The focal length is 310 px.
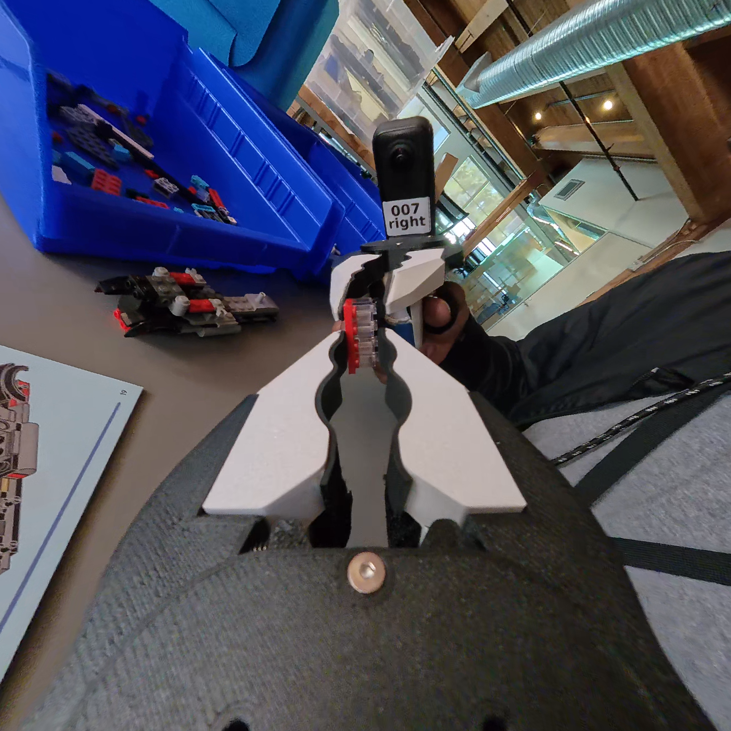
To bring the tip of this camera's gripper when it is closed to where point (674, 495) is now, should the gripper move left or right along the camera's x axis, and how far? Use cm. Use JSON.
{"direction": "right", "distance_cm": 19.7}

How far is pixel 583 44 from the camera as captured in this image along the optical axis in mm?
2410

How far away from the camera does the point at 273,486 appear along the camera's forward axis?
68mm

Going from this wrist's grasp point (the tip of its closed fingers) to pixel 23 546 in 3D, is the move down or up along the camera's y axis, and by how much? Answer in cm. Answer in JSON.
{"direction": "down", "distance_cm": 7.8}

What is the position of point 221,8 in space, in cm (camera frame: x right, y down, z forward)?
(-17.7, -43.8, 37.6)

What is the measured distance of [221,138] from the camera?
341mm

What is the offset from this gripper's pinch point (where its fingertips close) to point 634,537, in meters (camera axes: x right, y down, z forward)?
(0.173, 0.127, 0.045)

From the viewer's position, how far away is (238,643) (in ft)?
0.141

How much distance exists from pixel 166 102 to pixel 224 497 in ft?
1.618

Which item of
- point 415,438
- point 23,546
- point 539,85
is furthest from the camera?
point 539,85

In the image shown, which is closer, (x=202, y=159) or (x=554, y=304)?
(x=202, y=159)

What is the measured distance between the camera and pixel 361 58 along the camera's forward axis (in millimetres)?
1279

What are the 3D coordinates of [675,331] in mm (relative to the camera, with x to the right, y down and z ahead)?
(256, -28, 253)

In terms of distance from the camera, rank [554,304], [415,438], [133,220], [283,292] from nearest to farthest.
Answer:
[415,438]
[133,220]
[283,292]
[554,304]

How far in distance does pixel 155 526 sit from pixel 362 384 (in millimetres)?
265

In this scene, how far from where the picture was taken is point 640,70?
2.678 m

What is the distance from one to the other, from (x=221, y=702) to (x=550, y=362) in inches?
15.70

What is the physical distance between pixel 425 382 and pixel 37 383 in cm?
16.9

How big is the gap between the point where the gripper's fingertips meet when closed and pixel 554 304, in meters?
5.283

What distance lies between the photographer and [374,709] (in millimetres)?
38

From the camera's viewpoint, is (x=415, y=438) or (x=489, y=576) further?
(x=415, y=438)

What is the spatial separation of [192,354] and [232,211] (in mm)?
228

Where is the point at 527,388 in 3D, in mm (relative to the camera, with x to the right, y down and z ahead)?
(195, 28, 368)

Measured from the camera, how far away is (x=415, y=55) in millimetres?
1327

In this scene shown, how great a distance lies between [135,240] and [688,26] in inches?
120.99

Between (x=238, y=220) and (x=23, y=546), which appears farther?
(x=238, y=220)

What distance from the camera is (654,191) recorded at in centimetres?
414.3
